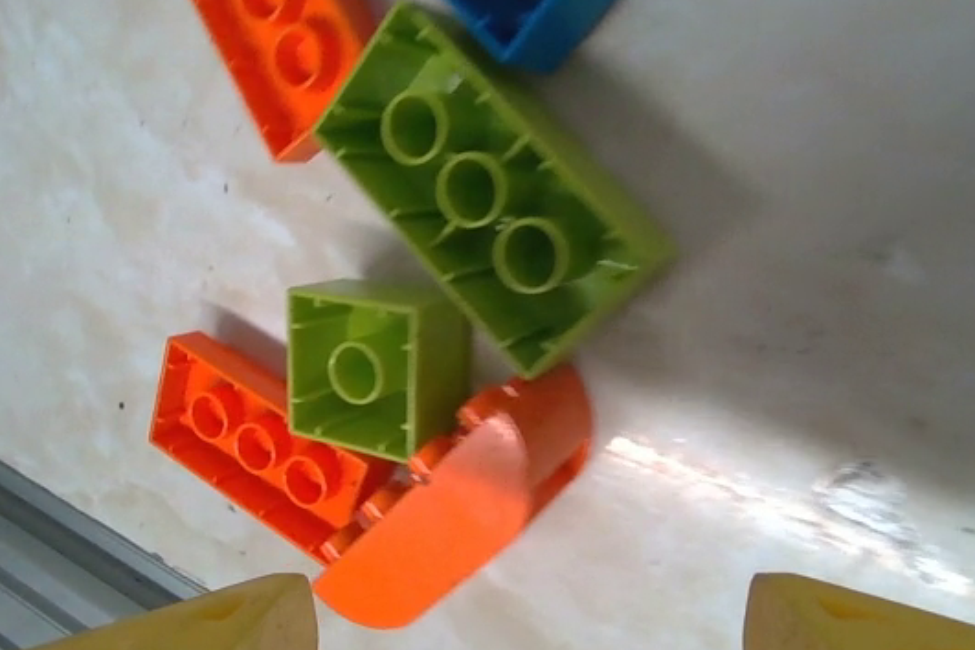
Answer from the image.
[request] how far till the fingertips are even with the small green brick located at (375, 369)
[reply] Approx. 6.2cm
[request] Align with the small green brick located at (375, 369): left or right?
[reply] Left
